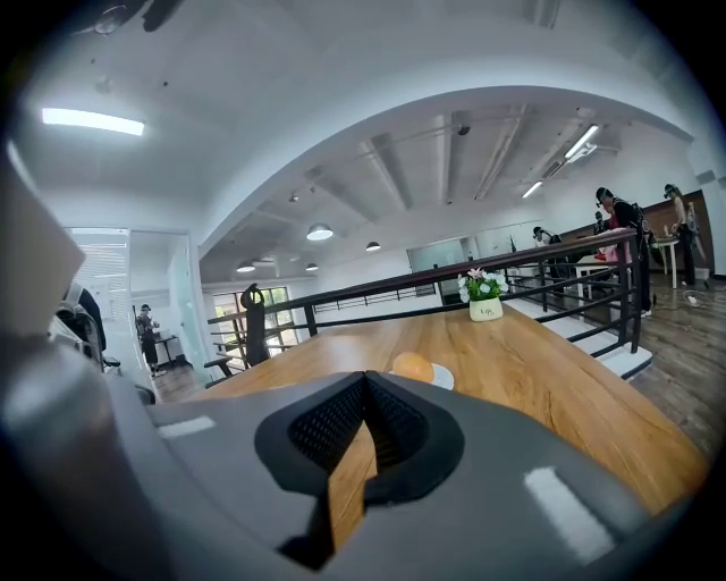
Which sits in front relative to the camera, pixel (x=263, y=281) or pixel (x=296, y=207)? Pixel (x=296, y=207)
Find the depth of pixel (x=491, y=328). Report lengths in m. 0.47 metres
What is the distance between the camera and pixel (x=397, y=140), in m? 2.43 metres
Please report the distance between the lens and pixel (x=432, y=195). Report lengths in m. 4.85 metres
